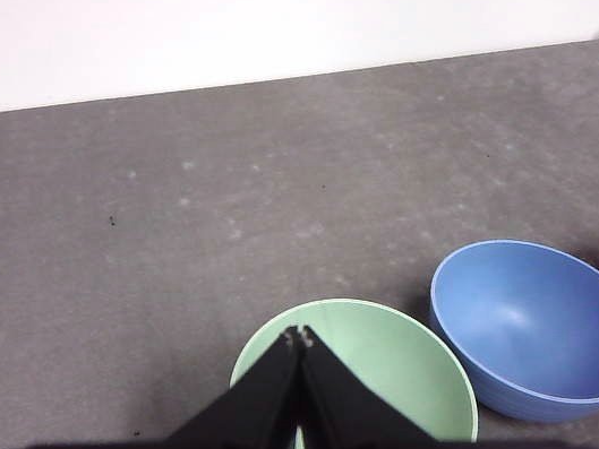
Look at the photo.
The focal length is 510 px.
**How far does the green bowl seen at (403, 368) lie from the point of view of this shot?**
0.364 m

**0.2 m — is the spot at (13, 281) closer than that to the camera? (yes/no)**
No

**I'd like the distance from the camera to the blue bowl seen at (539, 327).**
0.431 m

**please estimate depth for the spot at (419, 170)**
0.638 m

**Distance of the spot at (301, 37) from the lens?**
0.792 m

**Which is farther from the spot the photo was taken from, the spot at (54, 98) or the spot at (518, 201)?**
The spot at (54, 98)

